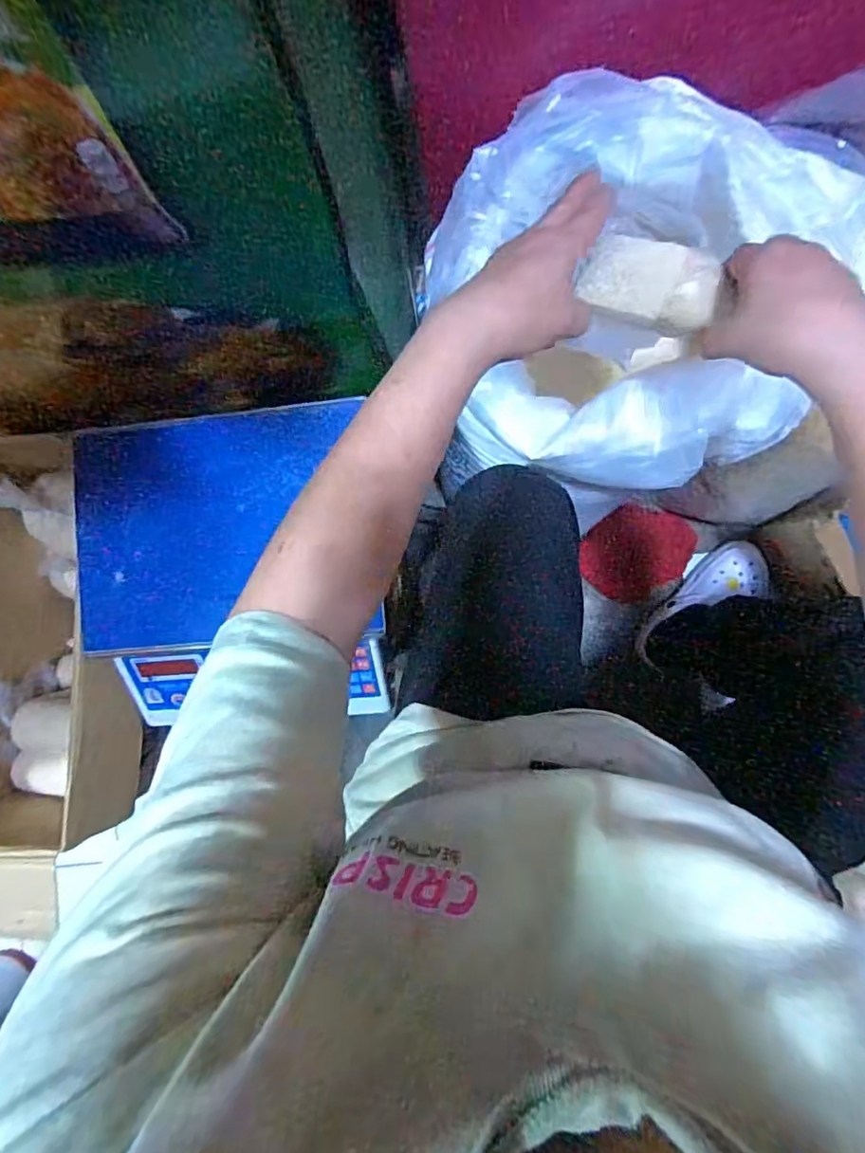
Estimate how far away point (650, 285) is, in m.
0.366
